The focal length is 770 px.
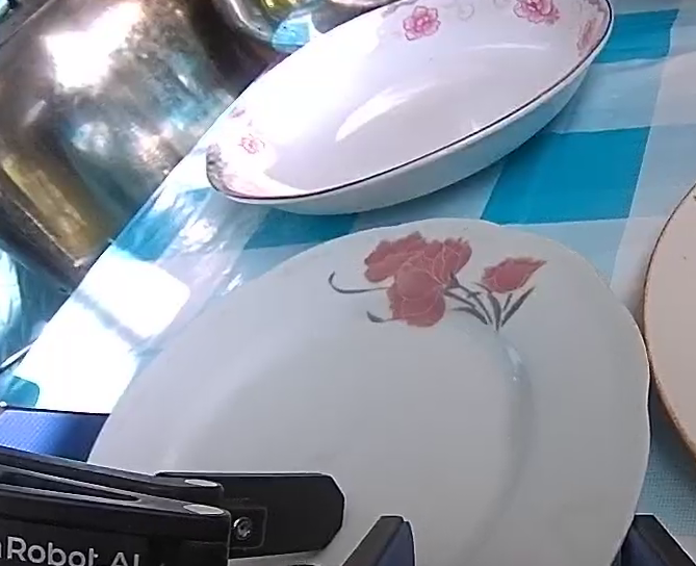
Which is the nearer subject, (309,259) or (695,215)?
(695,215)

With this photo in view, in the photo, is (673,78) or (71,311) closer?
(673,78)

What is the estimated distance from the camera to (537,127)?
264 mm

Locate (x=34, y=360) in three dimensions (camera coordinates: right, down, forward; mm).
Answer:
(-153, 33, 353)

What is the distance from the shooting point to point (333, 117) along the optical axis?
1.224 ft

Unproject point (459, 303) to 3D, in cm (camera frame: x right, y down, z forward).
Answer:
(3.2, 0.6, 22.1)

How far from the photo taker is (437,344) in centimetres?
21.6

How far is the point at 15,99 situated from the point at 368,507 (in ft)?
1.288

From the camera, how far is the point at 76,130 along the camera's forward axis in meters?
0.467

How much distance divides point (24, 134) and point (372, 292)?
324 millimetres

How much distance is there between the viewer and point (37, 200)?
48.1cm

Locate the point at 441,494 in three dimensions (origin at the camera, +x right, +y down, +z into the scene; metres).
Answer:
(0.020, 0.048, 0.170)

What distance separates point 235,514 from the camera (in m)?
0.160

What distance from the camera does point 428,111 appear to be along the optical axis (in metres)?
0.345

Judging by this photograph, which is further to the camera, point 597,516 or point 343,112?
point 343,112

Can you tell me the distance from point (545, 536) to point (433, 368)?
7.8 centimetres

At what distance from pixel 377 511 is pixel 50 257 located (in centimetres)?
39.6

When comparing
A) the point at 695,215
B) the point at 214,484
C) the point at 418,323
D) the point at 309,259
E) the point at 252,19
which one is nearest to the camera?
the point at 214,484

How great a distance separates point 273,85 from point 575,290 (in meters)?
0.228

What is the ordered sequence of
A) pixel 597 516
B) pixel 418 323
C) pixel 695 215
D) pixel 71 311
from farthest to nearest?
pixel 71 311, pixel 418 323, pixel 695 215, pixel 597 516

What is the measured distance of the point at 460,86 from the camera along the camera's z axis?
0.350 metres

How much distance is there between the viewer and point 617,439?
0.503ft

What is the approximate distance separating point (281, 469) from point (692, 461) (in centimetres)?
11.0
